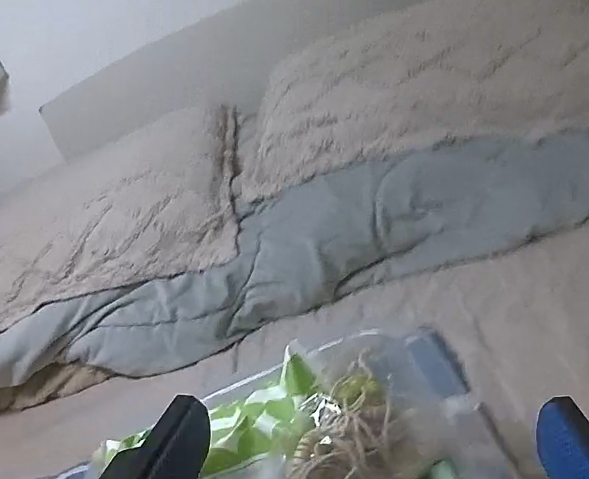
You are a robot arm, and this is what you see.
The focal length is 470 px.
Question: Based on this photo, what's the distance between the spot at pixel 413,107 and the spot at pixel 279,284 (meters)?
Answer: 0.319 m

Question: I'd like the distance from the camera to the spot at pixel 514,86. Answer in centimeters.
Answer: 62.1 cm

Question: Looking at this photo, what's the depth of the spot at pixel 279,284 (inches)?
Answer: 25.5 in

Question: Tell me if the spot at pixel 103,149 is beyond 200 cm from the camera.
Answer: nope

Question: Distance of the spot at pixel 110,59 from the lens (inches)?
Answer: 37.2 in

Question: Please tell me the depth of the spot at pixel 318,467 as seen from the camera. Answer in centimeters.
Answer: 21.2 cm

